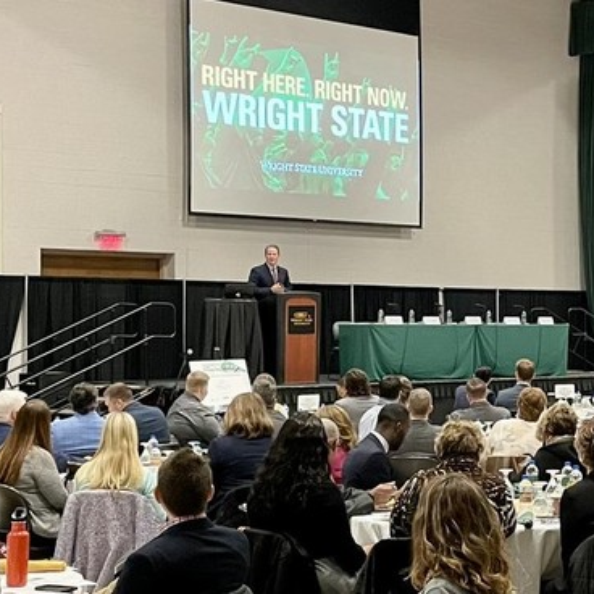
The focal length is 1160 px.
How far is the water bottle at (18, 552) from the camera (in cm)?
424.6
